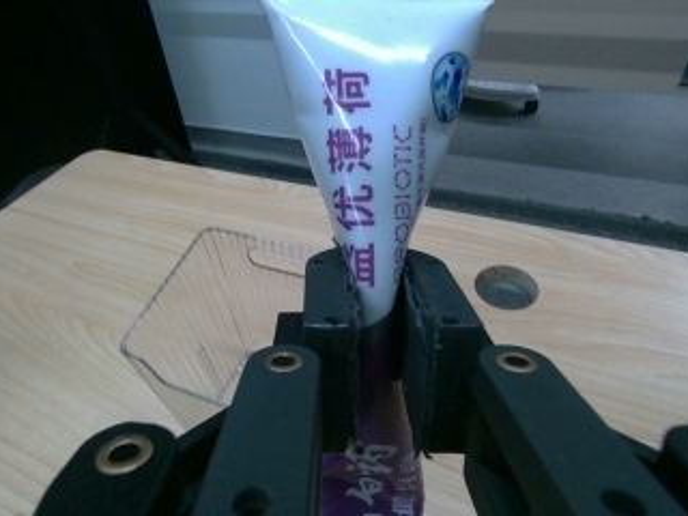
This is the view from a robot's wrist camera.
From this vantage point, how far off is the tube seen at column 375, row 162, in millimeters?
About 79 millimeters.
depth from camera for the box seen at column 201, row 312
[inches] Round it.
About 11 inches.
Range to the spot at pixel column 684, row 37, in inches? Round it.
About 42 inches.
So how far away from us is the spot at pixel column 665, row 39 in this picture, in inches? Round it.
About 42 inches.
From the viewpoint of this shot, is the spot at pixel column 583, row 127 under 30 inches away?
No.
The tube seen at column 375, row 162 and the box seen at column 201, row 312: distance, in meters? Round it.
About 0.24 meters.
